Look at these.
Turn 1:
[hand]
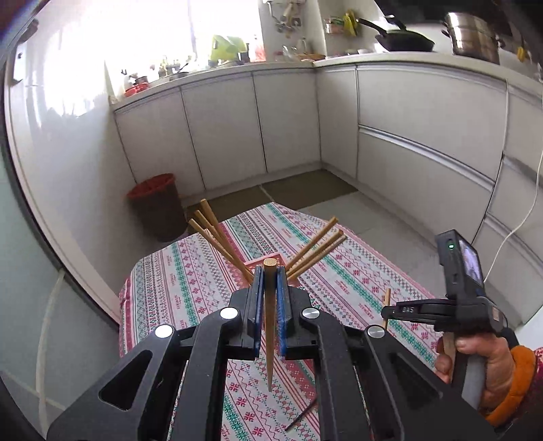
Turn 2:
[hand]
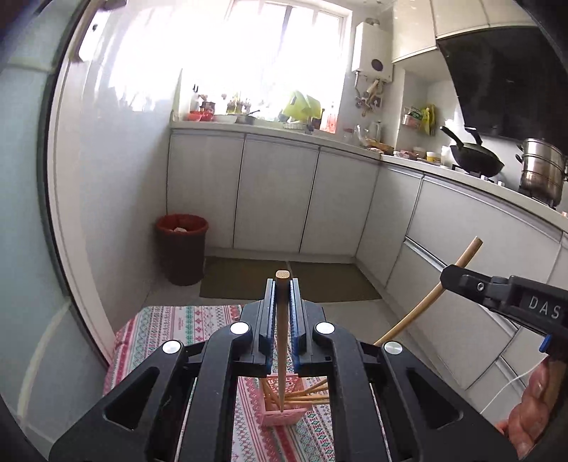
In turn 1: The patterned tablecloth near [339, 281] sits 393 mm from the camera.
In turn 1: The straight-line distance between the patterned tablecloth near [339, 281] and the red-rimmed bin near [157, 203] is 853 mm.
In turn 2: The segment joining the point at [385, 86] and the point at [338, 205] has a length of 1226 mm.
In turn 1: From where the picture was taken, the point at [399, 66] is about 520 mm away.
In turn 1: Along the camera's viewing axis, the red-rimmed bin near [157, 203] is 877 mm out.
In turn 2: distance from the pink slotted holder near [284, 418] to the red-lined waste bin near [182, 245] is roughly 817 mm
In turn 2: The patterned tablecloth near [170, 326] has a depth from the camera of 452 mm.
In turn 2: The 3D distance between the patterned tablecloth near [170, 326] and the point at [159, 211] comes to 719 mm.
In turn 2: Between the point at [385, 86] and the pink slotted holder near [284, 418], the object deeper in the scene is the point at [385, 86].
